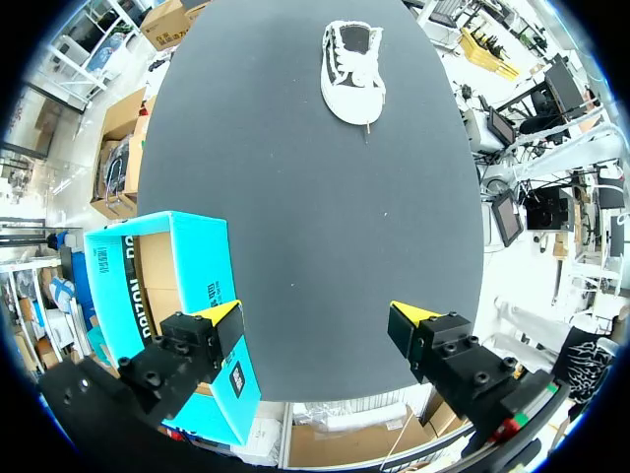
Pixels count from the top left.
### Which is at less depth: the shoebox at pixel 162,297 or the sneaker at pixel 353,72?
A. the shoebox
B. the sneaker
B

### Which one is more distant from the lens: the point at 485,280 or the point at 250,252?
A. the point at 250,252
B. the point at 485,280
B

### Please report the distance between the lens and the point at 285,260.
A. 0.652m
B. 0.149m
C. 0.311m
C

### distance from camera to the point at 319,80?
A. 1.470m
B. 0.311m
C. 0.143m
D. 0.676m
B

